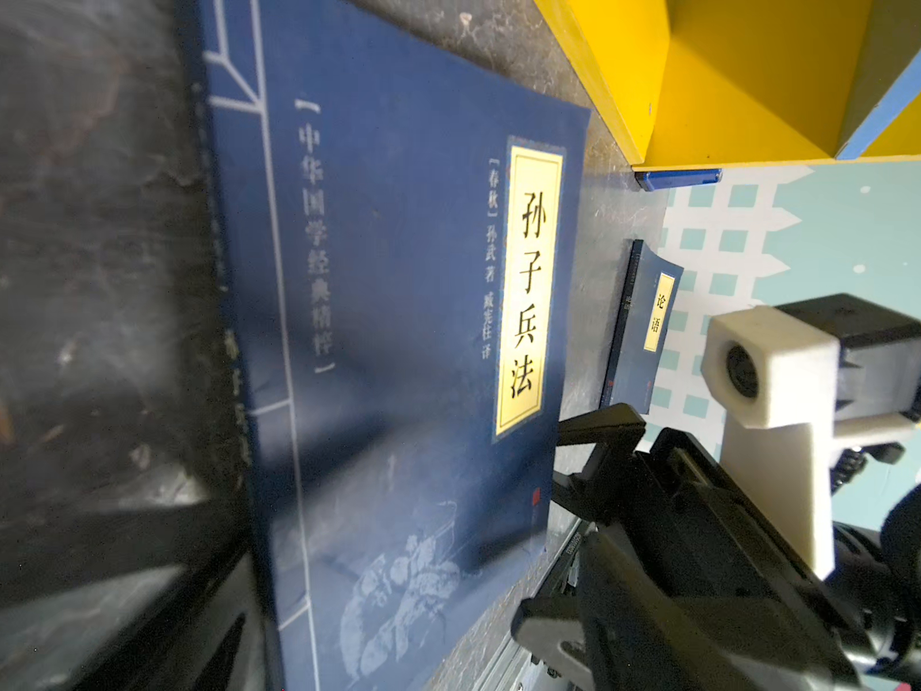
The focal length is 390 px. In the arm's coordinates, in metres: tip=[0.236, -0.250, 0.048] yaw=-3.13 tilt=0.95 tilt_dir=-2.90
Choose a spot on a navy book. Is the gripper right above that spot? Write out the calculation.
Navy book: pixel (396, 174)
Going straight down, the gripper lands at: (378, 528)
Error right in the picture ≈ 0.010 m
Error up in the picture ≈ 0.083 m
Picture right, in the arm's axes = (cos(yaw), sin(yaw)) = (cos(-3.13), sin(-3.13)) = (-1.000, -0.012)
Picture up, in the arm's axes = (-sin(yaw), cos(yaw)) = (0.012, -1.000)
Move = error right × picture right + error up × picture up = 0.010 × (-1.000, -0.012) + 0.083 × (0.012, -1.000) = (-0.009, -0.083) m
New position = tip + move = (0.236, -0.250) + (-0.009, -0.083) = (0.227, -0.333) m
Length of the move = √((-0.009)² + (-0.083)²) = 0.083 m
Lined up (within 0.02 m)? 0.083 ≥ 0.02, so no
